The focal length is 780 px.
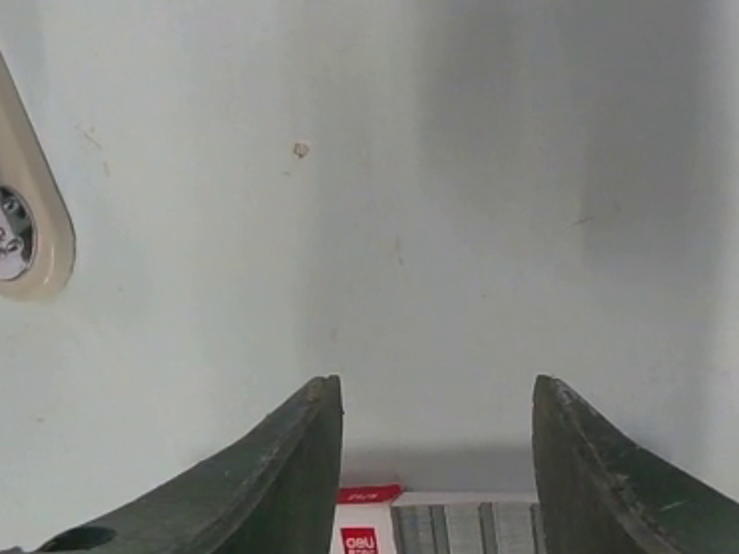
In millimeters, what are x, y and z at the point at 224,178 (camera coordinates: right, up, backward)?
(-38, 26, -210)

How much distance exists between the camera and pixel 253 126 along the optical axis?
0.204m

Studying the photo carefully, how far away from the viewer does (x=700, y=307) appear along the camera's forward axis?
0.155 meters

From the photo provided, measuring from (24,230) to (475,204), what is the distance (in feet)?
0.454

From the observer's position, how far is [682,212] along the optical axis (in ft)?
0.509

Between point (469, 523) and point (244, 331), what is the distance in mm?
78

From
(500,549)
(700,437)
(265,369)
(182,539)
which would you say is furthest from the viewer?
(265,369)

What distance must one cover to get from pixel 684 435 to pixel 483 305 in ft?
0.172

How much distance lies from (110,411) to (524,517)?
0.132 m

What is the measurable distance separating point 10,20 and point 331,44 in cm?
11.1

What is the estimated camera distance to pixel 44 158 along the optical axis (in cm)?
24.2

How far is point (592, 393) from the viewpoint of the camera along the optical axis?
0.552ft

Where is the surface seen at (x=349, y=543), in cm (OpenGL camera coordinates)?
(-0.5, -6.5, -19.0)

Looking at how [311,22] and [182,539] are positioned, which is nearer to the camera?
[182,539]

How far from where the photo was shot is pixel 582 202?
0.541ft

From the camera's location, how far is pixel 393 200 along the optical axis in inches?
7.36

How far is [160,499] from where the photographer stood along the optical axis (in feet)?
0.296

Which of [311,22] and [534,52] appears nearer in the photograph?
[534,52]

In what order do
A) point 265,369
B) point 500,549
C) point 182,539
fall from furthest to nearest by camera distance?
point 265,369
point 500,549
point 182,539

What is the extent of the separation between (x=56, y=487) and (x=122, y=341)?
2.38 inches

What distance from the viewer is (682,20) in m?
0.152

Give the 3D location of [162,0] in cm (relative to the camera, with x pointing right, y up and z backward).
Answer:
(-5.4, 7.3, -21.4)

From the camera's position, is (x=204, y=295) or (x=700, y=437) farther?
(x=204, y=295)
